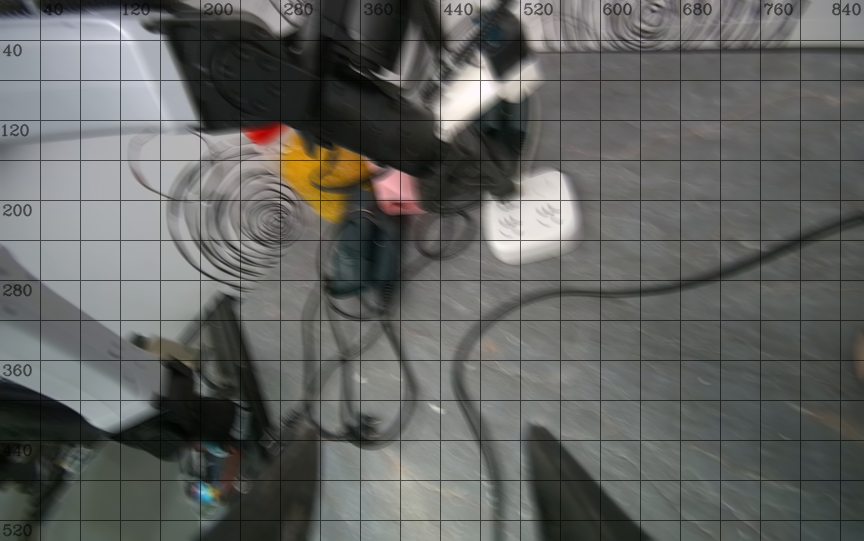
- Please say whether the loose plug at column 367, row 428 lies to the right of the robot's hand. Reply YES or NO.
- NO
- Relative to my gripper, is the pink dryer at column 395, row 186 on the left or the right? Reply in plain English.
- From what I can see, left.
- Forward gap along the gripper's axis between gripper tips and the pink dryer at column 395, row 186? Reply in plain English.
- Something like 39.9 cm.
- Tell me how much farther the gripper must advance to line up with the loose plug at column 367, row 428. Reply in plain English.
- 17.1 cm ahead.
